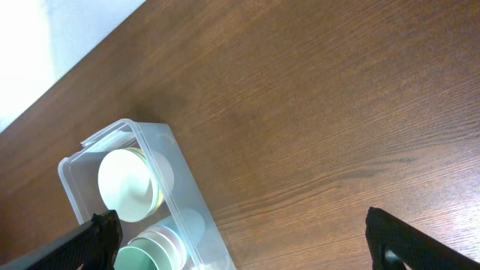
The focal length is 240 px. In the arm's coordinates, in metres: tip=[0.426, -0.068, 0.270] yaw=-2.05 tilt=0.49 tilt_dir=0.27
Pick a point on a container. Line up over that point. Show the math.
Container: pixel (147, 136)
Going straight down, the gripper lands at: (304, 145)
Offset right in the picture: about -0.219 m
Offset up in the picture: about 0.011 m
Picture right, in the arm's axes = (cos(yaw), sin(yaw)) = (cos(-2.05), sin(-2.05)) = (-0.461, -0.887)
Picture up, in the arm's axes = (-sin(yaw), cos(yaw)) = (0.887, -0.461)
Move = offset right * picture right + offset up * picture up = -0.219 * (-0.461, -0.887) + 0.011 * (0.887, -0.461) = (0.111, 0.189) m
Target = tip + move = (0.426, -0.068) + (0.111, 0.189) = (0.537, 0.121) m
Distance to move = sqrt(0.111^2 + 0.189^2) = 0.219 m
Lined up already (within 0.02 m)? 0.219 >= 0.02, so no
